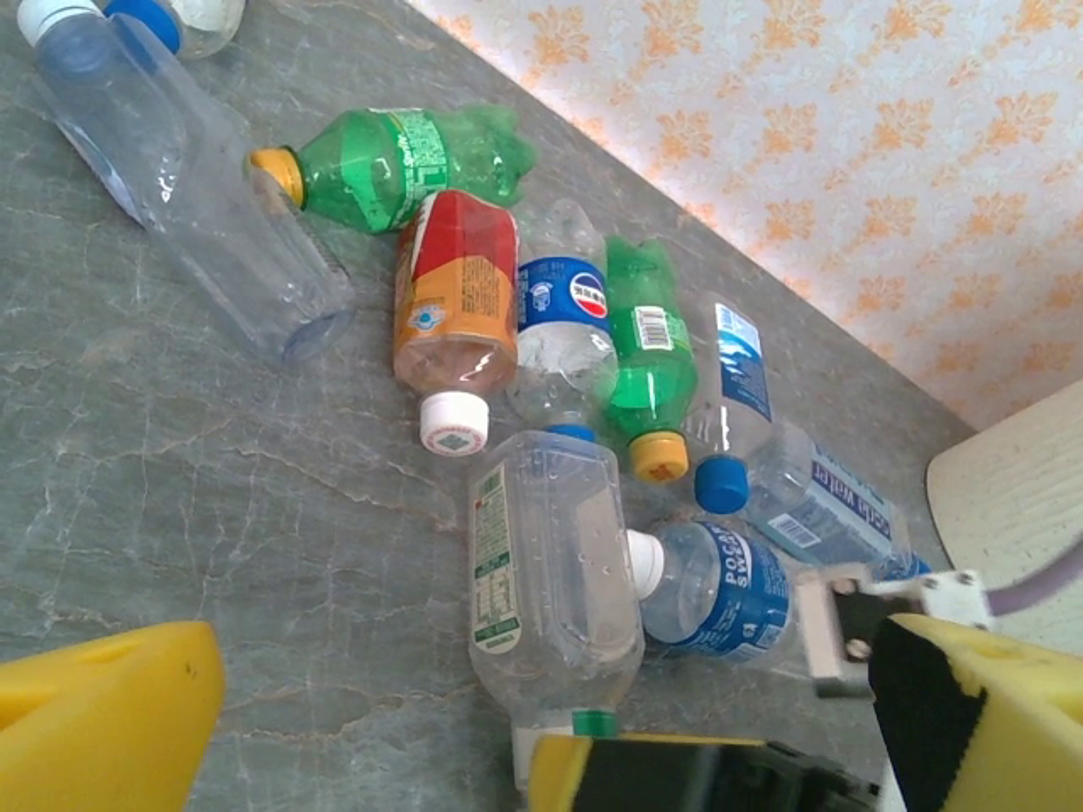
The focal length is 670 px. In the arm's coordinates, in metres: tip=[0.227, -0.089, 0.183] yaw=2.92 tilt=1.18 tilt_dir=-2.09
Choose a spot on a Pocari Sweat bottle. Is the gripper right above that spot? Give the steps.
Pocari Sweat bottle: pixel (728, 423)
Where the gripper would land: (226, 784)
Error right in the image: about 0.222 m
Error up in the image: about 0.198 m
Image right, in the arm's axes = (cos(yaw), sin(yaw)) = (cos(2.92), sin(2.92)) = (-0.976, 0.220)
Image up, in the arm's axes = (-sin(yaw), cos(yaw)) = (-0.220, -0.976)
Move = error right * image right + error up * image up = 0.222 * (-0.976, 0.220) + 0.198 * (-0.220, -0.976) = (-0.260, -0.144) m
New position = tip + move = (0.227, -0.089) + (-0.260, -0.144) = (-0.033, -0.233) m
Distance to move = sqrt((-0.260)^2 + (-0.144)^2) = 0.297 m
Lined up (within 0.02 m)? 0.297 >= 0.02, so no
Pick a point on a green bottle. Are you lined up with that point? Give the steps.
Green bottle: pixel (366, 173)
Where the gripper would land: (226, 784)
Error right in the image: about -0.013 m, ignoring height (the point only appears right of the landing spot because of the viewpoint)
Error up in the image: about 0.261 m
Image right, in the arm's axes = (cos(yaw), sin(yaw)) = (cos(2.92), sin(2.92)) = (-0.976, 0.220)
Image up, in the arm's axes = (-sin(yaw), cos(yaw)) = (-0.220, -0.976)
Move = error right * image right + error up * image up = -0.013 * (-0.976, 0.220) + 0.261 * (-0.220, -0.976) = (-0.045, -0.258) m
New position = tip + move = (0.227, -0.089) + (-0.045, -0.258) = (0.182, -0.347) m
Distance to move = sqrt((-0.045)^2 + (-0.258)^2) = 0.262 m
Lined up (within 0.02 m)? 0.262 >= 0.02, so no
